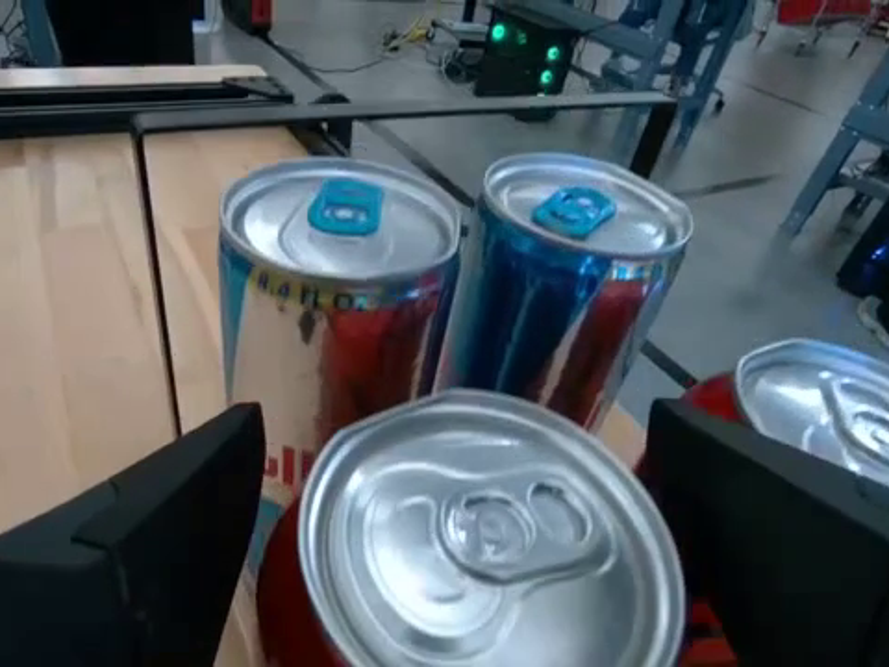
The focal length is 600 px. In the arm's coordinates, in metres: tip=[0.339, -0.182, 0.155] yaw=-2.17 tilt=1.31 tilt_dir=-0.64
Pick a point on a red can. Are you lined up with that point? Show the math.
Red can: pixel (471, 538)
Going straight down, the gripper lands at: (450, 435)
Error right in the picture ≈ -0.001 m
Error up in the picture ≈ -0.027 m
Picture right, in the arm's axes = (cos(yaw), sin(yaw)) = (cos(-2.17), sin(-2.17)) = (-0.564, -0.826)
Picture up, in the arm's axes = (-sin(yaw), cos(yaw)) = (0.826, -0.564)
Move = error right * picture right + error up * picture up = -0.001 * (-0.564, -0.826) + (-0.027) * (0.826, -0.564) = (-0.022, 0.016) m
Target = tip + move = (0.339, -0.182) + (-0.022, 0.016) = (0.317, -0.166) m
Length of the move = sqrt((-0.022)^2 + 0.016^2) = 0.027 m
Lined up (within 0.02 m)? 0.027 >= 0.02, so no
